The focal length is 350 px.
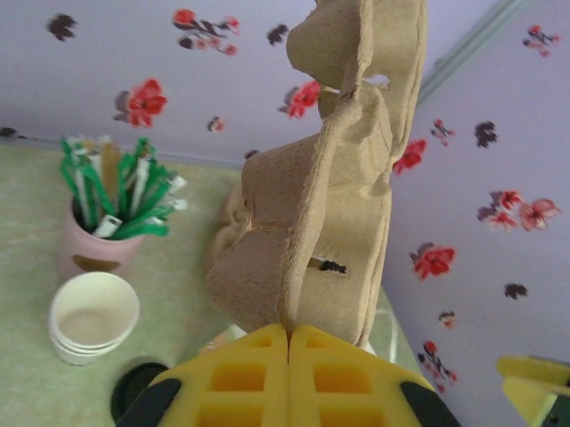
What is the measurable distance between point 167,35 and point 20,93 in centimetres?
25.6

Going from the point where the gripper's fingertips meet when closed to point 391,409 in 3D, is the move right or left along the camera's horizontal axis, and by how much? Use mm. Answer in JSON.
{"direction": "right", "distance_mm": 16}

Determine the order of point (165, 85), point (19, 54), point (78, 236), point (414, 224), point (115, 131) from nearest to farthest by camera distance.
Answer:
point (78, 236) → point (19, 54) → point (165, 85) → point (115, 131) → point (414, 224)

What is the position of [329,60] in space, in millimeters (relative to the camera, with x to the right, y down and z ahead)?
(18, -62, 141)

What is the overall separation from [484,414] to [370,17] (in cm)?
89.3

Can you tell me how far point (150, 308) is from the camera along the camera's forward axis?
1.848 feet

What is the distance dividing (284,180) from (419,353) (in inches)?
35.14

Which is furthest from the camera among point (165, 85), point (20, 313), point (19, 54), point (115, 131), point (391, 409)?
point (115, 131)

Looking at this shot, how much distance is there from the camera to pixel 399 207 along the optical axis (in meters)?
0.922

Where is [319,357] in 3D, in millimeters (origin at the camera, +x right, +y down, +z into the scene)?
(7, 30, 73)

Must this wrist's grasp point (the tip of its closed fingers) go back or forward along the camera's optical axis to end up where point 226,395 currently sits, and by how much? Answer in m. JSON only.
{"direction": "back", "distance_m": 0.036}

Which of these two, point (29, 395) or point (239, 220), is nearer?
point (29, 395)

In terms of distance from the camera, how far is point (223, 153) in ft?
2.752

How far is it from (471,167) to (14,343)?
34.63 inches

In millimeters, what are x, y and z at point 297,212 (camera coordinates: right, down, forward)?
(3, 0, 95)

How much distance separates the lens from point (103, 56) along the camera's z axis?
0.551 metres

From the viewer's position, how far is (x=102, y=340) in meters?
0.468

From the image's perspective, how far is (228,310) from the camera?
12.6 cm

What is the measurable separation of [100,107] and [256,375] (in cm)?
68.1

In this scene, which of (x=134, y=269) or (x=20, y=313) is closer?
(x=20, y=313)

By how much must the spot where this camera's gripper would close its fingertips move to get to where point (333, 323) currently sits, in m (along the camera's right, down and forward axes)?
(0.020, 0.019, 0.058)

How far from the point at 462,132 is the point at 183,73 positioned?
2.021ft

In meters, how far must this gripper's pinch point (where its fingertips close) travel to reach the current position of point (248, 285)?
0.025

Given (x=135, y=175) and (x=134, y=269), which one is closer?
(x=135, y=175)

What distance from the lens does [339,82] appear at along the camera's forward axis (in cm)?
14.3

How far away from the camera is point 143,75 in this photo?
602mm

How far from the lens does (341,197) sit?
0.172 m
